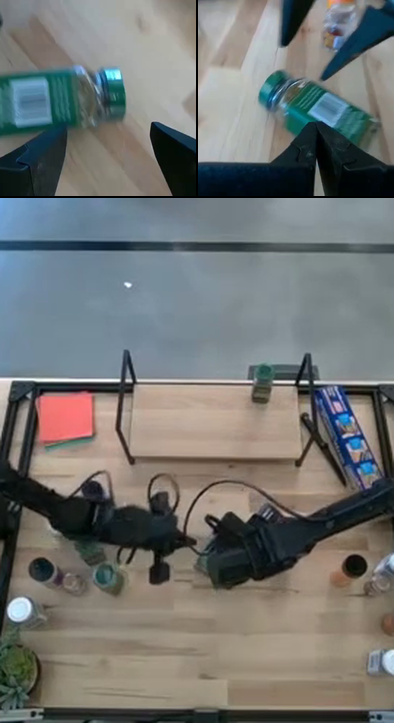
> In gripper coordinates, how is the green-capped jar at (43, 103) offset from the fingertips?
43 mm left, 12 mm up, 12 mm forward
